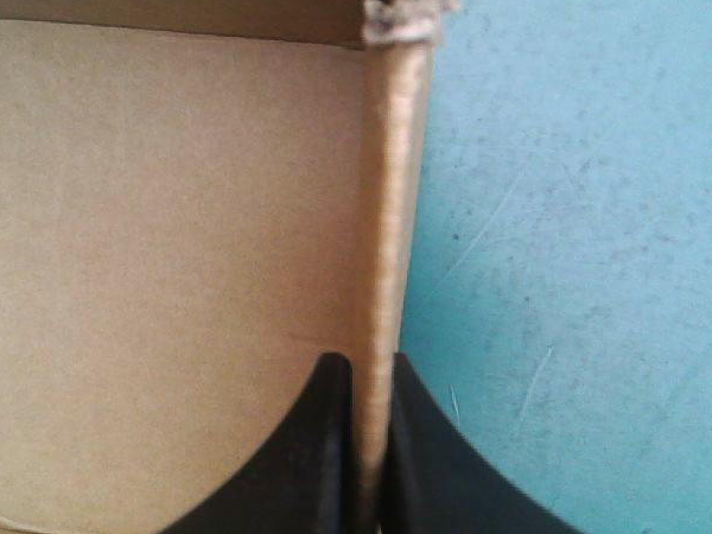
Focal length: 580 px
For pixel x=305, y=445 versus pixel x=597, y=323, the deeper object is pixel x=597, y=323.
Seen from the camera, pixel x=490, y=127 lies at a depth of seven inches.
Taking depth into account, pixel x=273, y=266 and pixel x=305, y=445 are four inches apart.
